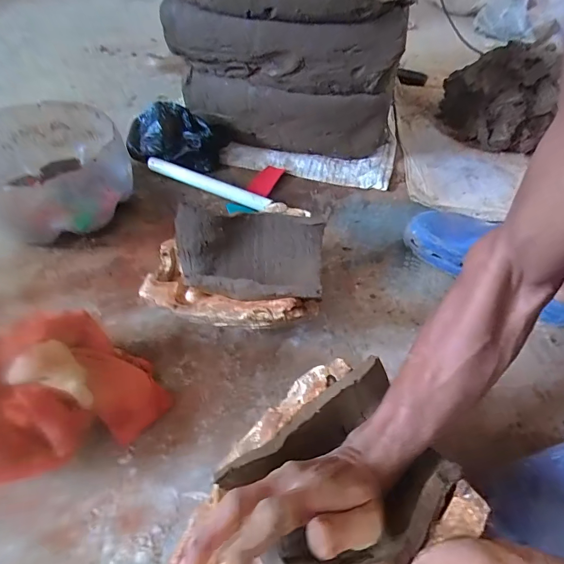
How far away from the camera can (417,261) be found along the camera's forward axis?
0.572 m

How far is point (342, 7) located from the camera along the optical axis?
51.7cm

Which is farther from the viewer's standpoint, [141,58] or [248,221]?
[141,58]

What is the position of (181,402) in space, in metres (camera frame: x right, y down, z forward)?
(-0.122, 0.146, 0.432)

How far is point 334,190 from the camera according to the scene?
0.686m

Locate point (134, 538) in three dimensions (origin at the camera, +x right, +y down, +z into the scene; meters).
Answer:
(-0.146, 0.254, 0.354)

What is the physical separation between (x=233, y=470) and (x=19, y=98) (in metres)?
1.181

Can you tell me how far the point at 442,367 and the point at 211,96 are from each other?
64.8 centimetres

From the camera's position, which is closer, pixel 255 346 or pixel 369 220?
pixel 255 346

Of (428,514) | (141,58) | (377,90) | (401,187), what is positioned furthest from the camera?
(141,58)

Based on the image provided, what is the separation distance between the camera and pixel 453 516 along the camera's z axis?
27.0cm

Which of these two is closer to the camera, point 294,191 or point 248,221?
point 248,221

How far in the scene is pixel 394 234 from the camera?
0.606 meters

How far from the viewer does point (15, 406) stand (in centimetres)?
31.3

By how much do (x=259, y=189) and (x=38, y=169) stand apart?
1.325ft

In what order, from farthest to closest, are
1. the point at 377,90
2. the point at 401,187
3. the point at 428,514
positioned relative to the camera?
1. the point at 401,187
2. the point at 377,90
3. the point at 428,514

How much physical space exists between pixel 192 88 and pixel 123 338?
50.3 centimetres

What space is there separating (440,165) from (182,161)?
515 millimetres

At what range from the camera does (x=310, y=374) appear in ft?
1.238

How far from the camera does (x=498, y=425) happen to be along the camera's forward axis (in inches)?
17.15

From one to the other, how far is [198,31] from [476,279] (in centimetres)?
59.1

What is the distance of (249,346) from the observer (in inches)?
18.92

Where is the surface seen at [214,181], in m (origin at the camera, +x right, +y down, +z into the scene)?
(-0.123, -0.183, 0.649)
